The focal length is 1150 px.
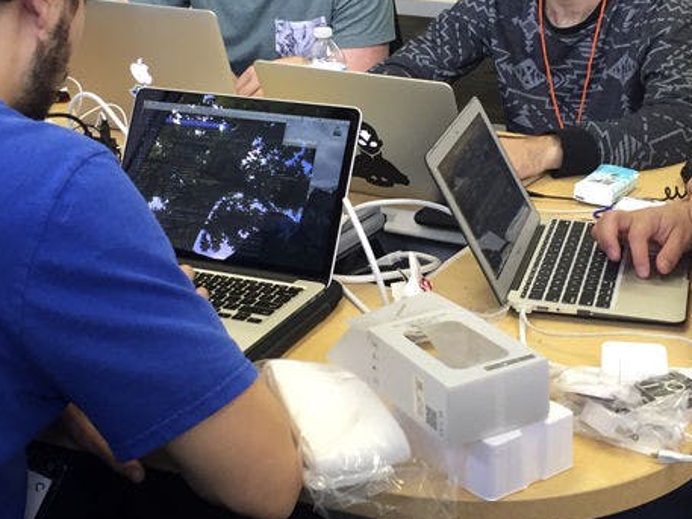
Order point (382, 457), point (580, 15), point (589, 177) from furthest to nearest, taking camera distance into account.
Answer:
point (580, 15)
point (589, 177)
point (382, 457)

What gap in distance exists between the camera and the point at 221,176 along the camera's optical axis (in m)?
1.46

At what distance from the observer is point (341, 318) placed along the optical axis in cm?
138

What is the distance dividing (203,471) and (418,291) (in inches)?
17.8

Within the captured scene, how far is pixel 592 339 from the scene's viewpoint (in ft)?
4.32

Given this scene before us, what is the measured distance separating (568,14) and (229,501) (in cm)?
149

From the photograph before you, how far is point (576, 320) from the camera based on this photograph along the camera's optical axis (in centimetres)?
136

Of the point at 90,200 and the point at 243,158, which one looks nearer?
the point at 90,200

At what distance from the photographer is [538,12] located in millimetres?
2258

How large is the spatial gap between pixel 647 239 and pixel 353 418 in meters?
0.54

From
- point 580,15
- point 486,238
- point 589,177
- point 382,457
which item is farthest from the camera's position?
point 580,15

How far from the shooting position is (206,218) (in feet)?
4.83

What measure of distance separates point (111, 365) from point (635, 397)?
52 cm

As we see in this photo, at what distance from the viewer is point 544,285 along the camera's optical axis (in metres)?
1.43

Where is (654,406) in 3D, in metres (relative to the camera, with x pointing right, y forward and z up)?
(0.31, 1.13, -0.14)

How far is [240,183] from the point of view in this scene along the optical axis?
1448mm

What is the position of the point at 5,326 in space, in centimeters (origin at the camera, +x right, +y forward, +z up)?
(-26, 90, -5)

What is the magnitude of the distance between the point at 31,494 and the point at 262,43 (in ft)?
4.93

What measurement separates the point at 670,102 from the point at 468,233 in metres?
0.86

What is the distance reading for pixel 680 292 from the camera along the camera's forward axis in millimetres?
1402

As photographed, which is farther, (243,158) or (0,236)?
(243,158)

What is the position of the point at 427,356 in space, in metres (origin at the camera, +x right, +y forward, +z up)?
(0.08, 1.06, -0.09)

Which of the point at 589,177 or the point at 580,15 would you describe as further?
the point at 580,15
